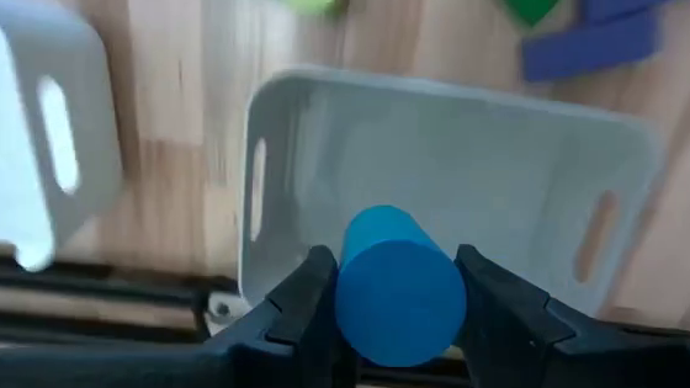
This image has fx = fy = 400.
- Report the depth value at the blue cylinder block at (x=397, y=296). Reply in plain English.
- The blue cylinder block at (x=397, y=296) lies at roughly 87 millimetres from the camera.
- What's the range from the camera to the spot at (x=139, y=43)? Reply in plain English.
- From the look of it, the spot at (x=139, y=43) is 248 millimetres from the camera.
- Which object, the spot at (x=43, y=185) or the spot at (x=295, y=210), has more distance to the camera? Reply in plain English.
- Of the spot at (x=43, y=185) and the spot at (x=295, y=210), the one farther from the camera is the spot at (x=295, y=210).
